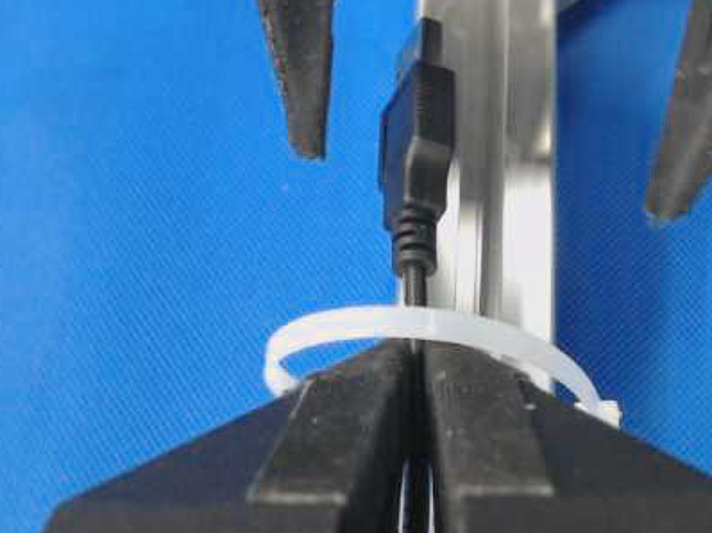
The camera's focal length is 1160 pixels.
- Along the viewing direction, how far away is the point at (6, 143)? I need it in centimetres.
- I'd say 26.0 cm.
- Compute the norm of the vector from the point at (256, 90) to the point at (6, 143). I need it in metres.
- They're about 0.056 m apart.
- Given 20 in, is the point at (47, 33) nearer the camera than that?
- Yep
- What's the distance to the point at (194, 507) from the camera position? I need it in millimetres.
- Its depth is about 96 mm.
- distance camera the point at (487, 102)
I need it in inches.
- 9.3 in or so.
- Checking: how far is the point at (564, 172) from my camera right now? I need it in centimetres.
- Its depth is about 25.6 cm.
